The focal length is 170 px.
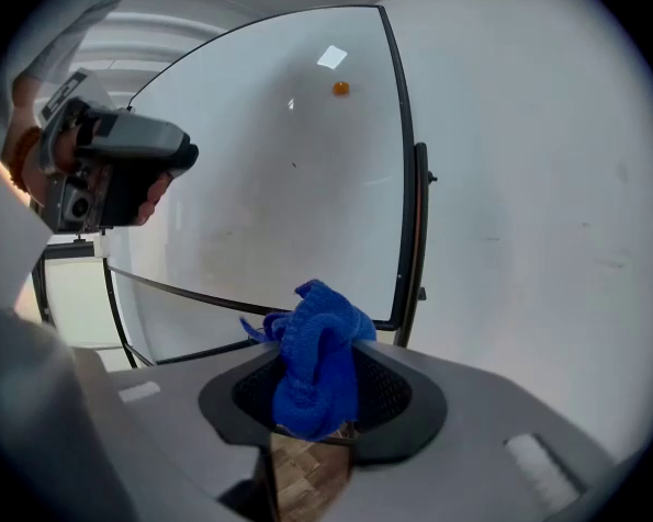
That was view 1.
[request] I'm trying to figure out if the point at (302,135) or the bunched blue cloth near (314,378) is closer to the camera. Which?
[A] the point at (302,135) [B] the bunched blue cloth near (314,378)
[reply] [B] the bunched blue cloth near (314,378)
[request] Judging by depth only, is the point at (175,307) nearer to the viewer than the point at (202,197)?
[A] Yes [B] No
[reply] [B] No
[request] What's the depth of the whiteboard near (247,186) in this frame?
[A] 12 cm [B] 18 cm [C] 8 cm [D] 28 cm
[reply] [D] 28 cm
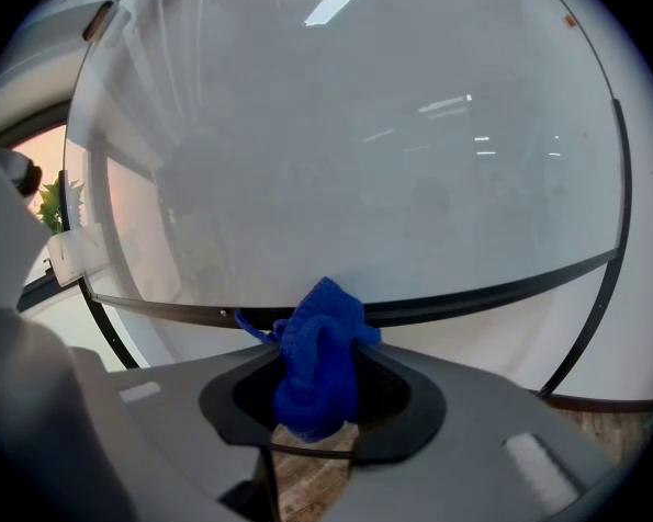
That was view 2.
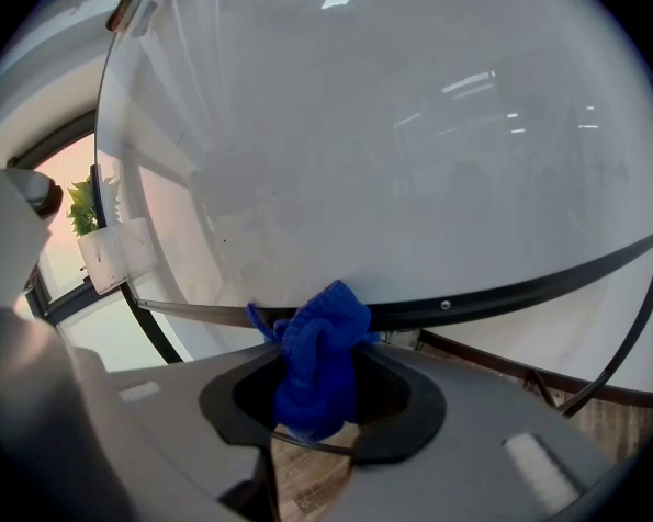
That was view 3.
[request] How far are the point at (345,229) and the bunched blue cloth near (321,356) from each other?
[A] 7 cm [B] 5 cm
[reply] [A] 7 cm
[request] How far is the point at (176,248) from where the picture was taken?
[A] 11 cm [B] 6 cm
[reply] [A] 11 cm
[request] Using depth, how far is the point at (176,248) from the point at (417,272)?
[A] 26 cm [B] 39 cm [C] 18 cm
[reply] [C] 18 cm
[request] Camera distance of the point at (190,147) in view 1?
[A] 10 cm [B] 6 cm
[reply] [A] 10 cm
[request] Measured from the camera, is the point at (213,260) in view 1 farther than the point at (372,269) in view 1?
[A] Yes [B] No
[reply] [A] Yes
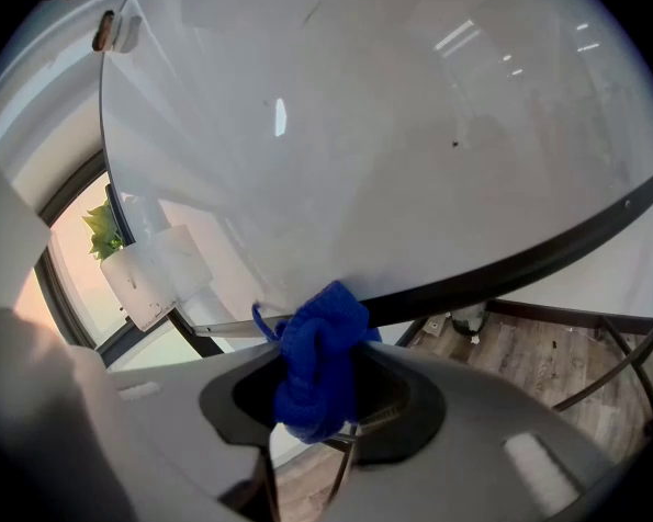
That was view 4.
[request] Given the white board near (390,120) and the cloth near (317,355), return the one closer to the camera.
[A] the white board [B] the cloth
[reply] [A] the white board
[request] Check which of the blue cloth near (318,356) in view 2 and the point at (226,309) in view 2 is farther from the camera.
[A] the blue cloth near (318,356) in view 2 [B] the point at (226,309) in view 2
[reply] [B] the point at (226,309) in view 2
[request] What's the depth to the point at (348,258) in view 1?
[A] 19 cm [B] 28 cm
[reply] [B] 28 cm
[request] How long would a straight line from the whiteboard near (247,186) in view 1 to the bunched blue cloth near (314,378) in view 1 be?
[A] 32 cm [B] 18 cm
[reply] [A] 32 cm
